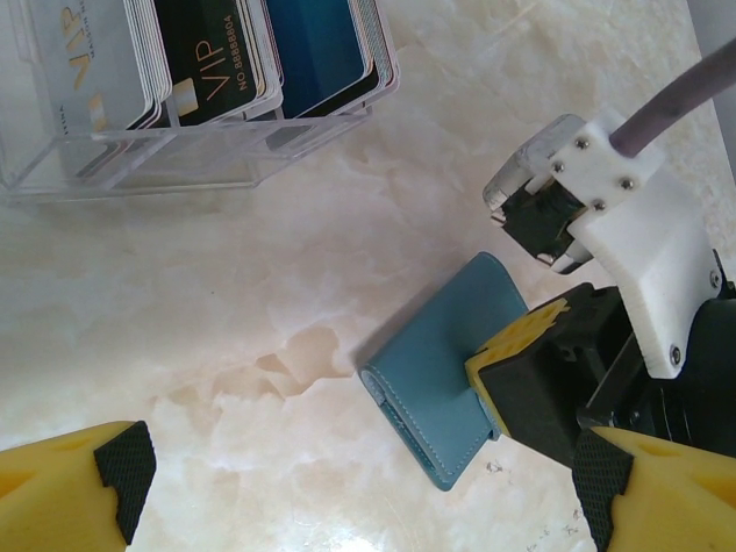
Prompt: What distance is pixel column 587, row 22 from the camera at? Measure in centimeters. Number only.
Response: 41

Prompt: What distance is pixel column 92, row 453 from the camera at? Measure in centimeters. Number only.
Response: 7

Prompt: What distance is pixel column 628, row 285 from the camera at? Measure in centimeters. Number only.
Response: 13

Prompt: What distance is pixel column 452, row 192 from the camera at? Measure in centimeters. Number only.
Response: 27

